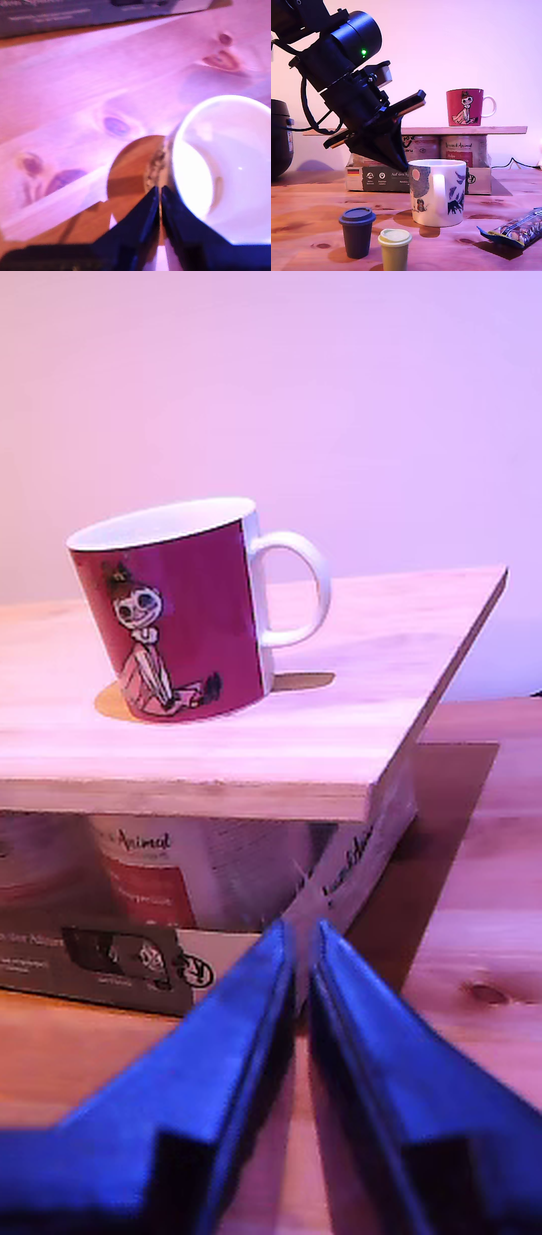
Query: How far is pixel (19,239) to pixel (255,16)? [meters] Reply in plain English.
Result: About 0.317 m apart.
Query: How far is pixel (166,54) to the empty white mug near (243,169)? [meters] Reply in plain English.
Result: About 0.130 m apart.
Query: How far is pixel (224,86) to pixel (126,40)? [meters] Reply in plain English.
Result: About 0.104 m apart.
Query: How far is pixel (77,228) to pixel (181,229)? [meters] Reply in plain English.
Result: About 0.120 m apart.
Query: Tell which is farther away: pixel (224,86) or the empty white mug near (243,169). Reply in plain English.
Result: It would be pixel (224,86).
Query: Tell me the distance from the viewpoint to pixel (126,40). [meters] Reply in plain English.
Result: 0.237 m or so.
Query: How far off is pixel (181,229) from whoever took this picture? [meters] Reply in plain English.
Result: That's 0.086 m.
